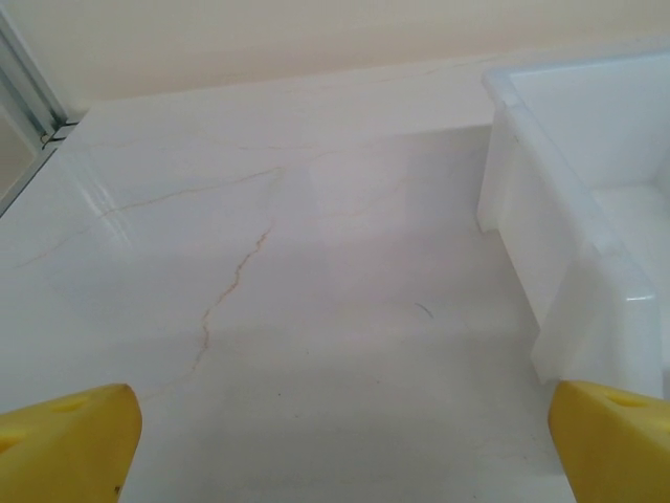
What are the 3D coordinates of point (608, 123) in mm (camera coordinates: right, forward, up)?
(147, 220, 69)

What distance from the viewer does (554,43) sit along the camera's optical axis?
409 mm

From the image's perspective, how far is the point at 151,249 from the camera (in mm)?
257

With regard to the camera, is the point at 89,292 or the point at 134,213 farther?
the point at 134,213

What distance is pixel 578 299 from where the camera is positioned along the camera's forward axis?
0.437 feet

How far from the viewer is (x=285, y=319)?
0.21 meters

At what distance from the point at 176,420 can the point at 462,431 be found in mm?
121

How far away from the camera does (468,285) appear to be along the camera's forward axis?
0.21 meters

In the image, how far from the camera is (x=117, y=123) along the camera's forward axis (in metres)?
0.39

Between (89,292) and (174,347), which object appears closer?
(174,347)

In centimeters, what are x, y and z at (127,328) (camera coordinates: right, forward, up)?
(-11.0, 21.7, -4.1)

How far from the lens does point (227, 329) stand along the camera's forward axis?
0.684ft

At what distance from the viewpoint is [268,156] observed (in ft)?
1.03

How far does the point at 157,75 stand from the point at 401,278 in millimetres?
362

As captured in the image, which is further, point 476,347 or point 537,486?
point 476,347

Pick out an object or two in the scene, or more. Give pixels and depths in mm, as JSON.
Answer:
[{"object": "tray wall", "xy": [555, 241], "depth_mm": 152}]

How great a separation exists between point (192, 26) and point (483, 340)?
39.1cm

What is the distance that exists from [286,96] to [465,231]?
0.23 m
